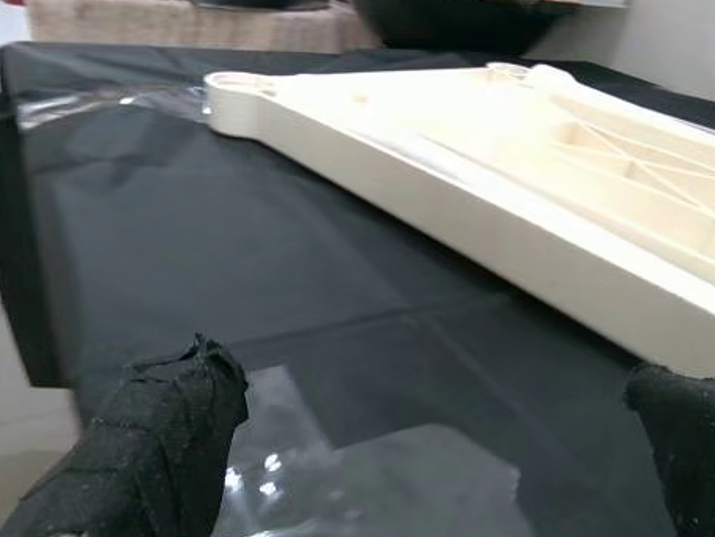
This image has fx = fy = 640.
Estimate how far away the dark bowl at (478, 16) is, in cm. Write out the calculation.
True size: about 27.1 cm
Edge pixels: (353, 3), (553, 24)
Size in the image = sqrt((553 - 353)^2 + (24 - 3)^2) = 201 px
Distance = focal length * true size / size in the image = 640 * 27.1 / 201 = 86.3 cm
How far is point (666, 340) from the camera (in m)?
0.263
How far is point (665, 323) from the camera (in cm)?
26.1
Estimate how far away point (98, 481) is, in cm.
6.3
